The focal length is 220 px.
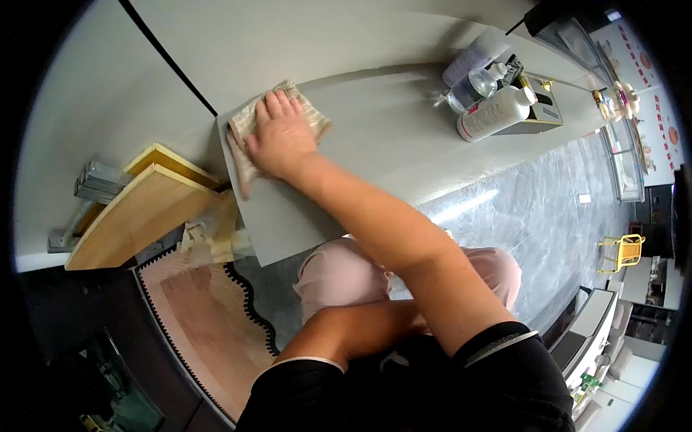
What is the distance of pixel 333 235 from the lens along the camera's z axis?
336mm

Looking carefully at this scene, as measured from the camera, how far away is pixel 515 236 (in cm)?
96.9

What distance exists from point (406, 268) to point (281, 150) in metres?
0.227

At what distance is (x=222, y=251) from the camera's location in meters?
0.640

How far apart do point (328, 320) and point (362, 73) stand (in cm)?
43.3

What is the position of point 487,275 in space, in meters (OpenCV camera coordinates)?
(0.251, 0.103, 0.351)

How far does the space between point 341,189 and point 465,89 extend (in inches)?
13.79

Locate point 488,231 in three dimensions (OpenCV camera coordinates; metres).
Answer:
(0.641, 0.050, 0.911)

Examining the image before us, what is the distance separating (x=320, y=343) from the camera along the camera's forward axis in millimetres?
221

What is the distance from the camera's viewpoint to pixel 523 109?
23.4 centimetres

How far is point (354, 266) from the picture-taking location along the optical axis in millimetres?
297

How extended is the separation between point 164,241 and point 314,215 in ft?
2.552

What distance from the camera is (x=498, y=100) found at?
0.255m

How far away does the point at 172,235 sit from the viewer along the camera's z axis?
658 millimetres

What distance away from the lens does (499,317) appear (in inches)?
7.38

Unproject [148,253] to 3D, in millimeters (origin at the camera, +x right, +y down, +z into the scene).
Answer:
(-838, 134, 610)
